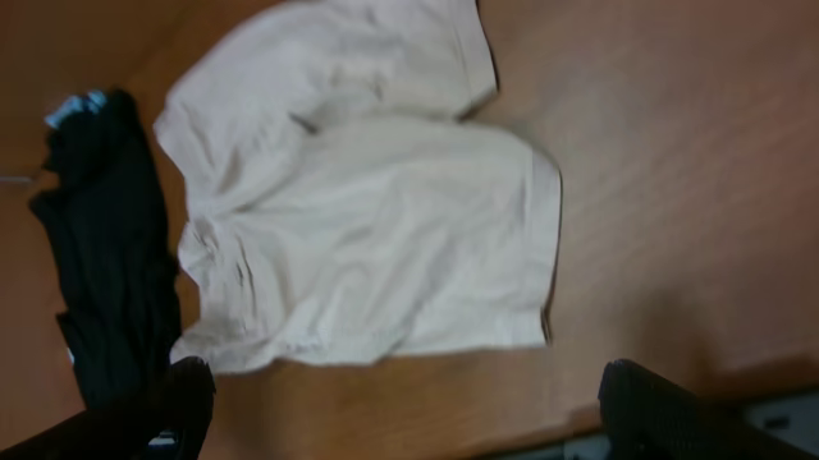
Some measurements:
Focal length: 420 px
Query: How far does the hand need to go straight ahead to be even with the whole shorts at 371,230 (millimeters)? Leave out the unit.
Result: 368
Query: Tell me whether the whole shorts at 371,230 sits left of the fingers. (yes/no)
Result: yes
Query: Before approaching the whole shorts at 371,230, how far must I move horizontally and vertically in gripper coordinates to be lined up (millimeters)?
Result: left by 42, then down by 132
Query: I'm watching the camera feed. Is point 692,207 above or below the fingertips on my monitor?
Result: above
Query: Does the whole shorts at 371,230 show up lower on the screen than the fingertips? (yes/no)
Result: no
